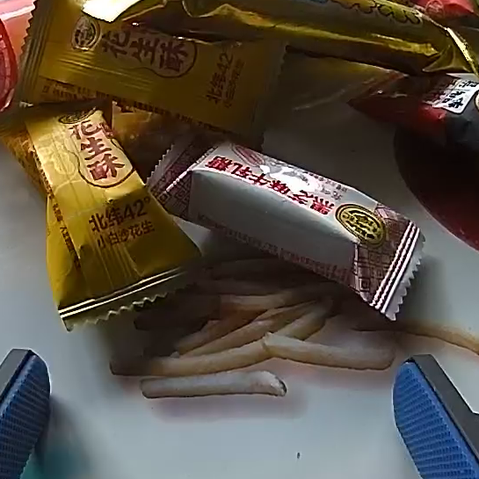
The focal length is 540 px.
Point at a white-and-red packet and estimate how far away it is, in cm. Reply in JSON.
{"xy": [293, 220], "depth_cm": 12.8}
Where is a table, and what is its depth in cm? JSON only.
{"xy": [10, 173], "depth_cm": 15.9}
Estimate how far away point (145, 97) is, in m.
0.15
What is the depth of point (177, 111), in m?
0.15
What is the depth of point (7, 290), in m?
0.14
